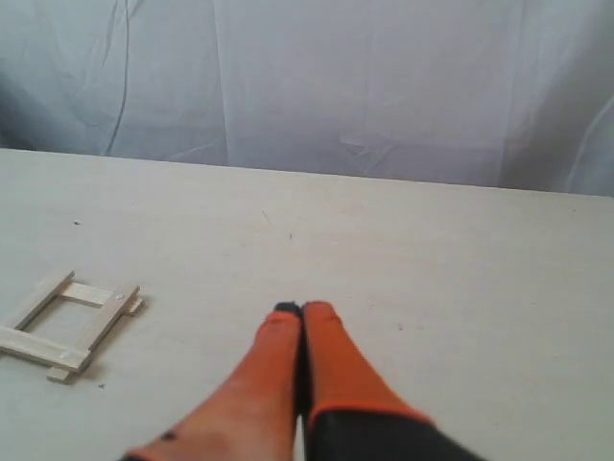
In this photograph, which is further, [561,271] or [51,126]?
[51,126]

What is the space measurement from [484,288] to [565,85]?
1.240ft

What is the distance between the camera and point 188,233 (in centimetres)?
56.9

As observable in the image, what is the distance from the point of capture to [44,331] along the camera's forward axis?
0.424 metres

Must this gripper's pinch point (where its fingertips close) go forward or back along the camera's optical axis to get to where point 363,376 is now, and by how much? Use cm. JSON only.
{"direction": "back", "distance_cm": 3.8}

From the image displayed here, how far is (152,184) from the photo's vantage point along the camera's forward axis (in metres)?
0.677

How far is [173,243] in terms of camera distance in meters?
0.550

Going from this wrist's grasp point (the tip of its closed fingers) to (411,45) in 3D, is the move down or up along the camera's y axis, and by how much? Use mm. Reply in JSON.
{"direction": "up", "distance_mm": 271}

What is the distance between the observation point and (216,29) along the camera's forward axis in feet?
2.415

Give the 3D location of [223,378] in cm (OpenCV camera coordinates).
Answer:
(-6.7, 13.6, 38.4)

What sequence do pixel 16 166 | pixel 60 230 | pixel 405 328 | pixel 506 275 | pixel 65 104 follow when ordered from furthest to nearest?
1. pixel 65 104
2. pixel 16 166
3. pixel 60 230
4. pixel 506 275
5. pixel 405 328

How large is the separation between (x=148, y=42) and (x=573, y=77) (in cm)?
64.7

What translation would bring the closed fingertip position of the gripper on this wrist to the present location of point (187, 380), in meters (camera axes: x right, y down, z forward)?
(-0.094, 0.105, 0.262)

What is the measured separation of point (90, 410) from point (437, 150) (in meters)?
0.611

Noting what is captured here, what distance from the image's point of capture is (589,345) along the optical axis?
425 mm

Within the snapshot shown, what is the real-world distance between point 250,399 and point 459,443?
0.322m

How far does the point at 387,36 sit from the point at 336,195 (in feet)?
0.808

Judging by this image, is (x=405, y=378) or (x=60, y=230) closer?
(x=405, y=378)

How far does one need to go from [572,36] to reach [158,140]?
677 millimetres

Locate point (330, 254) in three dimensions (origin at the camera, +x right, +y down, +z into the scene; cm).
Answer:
(2.8, 5.1, 53.5)

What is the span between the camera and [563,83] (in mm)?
687

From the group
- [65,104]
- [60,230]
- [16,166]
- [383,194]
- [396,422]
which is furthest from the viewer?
[65,104]

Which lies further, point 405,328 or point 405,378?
point 405,328

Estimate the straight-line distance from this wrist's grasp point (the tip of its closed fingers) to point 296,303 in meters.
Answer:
0.349

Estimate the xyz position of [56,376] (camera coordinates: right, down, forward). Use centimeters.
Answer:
(-19.8, 13.1, 37.8)

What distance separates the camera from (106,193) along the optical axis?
2.139 ft

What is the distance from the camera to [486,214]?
618 mm
